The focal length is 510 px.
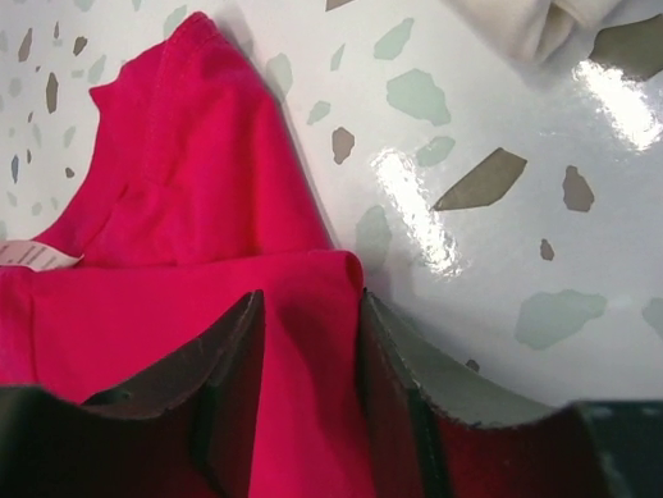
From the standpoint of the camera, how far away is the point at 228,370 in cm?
8.8

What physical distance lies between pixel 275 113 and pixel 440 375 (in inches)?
4.32

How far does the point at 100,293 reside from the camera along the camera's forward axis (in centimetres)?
21.6

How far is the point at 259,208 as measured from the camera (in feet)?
0.537

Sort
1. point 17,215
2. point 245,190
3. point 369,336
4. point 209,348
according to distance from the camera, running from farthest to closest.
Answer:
point 17,215, point 245,190, point 369,336, point 209,348

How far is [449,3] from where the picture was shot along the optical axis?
136 millimetres

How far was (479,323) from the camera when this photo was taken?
13.4 cm

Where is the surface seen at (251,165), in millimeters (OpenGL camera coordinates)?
(-26, 27, -165)

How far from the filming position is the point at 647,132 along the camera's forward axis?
11.2cm

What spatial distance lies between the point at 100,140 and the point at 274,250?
0.111m

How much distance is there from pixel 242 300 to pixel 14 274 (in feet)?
0.564

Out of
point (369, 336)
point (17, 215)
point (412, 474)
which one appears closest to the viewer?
point (412, 474)

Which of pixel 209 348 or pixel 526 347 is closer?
pixel 209 348

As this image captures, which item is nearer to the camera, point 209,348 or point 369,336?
point 209,348

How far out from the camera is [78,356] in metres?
0.228

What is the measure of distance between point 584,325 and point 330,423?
75 mm

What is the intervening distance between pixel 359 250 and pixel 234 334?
0.059m

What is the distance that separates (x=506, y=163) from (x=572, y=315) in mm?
41

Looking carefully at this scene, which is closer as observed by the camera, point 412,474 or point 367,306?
point 412,474

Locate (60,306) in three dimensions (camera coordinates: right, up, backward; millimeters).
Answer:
(-129, -28, -235)

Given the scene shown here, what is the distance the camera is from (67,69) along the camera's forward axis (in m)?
0.247

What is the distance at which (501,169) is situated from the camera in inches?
5.11

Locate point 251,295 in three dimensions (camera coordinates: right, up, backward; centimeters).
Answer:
(-2.2, -1.3, -14.0)
